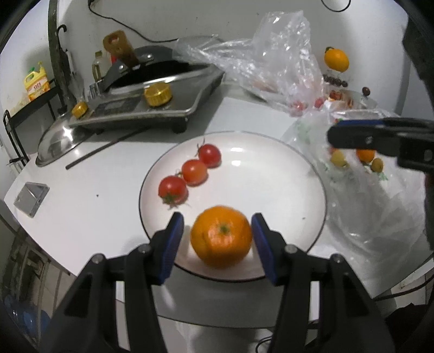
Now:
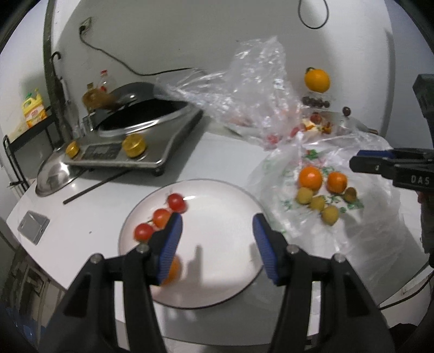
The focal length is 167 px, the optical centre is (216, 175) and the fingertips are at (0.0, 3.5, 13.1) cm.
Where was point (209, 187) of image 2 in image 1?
[246, 140]
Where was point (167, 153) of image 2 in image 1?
[198, 101]
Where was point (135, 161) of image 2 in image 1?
[158, 110]
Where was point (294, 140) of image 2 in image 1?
[323, 108]
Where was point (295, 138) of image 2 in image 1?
[323, 106]
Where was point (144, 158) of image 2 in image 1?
[169, 107]
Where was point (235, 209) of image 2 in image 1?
[277, 164]
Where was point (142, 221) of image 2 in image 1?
[169, 174]
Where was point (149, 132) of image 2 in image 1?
[172, 85]
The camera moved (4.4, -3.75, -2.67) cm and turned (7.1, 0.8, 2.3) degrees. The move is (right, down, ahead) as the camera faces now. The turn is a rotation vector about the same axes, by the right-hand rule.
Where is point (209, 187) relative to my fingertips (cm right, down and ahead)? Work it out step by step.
Match in image 1: (246, 140)
Lens distortion: small
Without the rotation = (246, 140) rotated by (-7.1, -0.8, -2.3) degrees = (242, 160)
Shift in x = 242 - 209 = 33 px
Pixels from centre = 242 - 216 = 26 px
Depth = (focal length * move right - pixels from centre * move ahead) / shift = (167 * 4.4 - 26 * (-2.67)) / 33 = (734.8 - (-69.42)) / 33 = 804.22 / 33 = 24.4 cm
Right of the camera = (x - centre x) * depth / focal length = (209 - 216) * 24.4 / 167 = -1.0 cm
Down from the camera = (y - centre y) * depth / focal length = (187 - 175) * 24.4 / 167 = 1.8 cm
Offset = (right, down, depth) - fingertips = (-1.0, 1.8, 24.4) - (0.0, 3.5, 13.1) = (-1.0, -1.7, 11.3) cm
Between the fingers? no
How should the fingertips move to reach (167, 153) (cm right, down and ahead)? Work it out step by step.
Match in image 1: (198, 101)
Lens distortion: too large to triangulate
Estimated depth ≈ 25.1 cm
Right of the camera ≈ -7.6 cm
Down from the camera ≈ -3.5 cm
Offset = (right, down, depth) - fingertips = (-7.6, -3.5, 25.1) - (0.0, 3.5, 13.1) = (-7.6, -7.0, 12.0) cm
Between the fingers? no
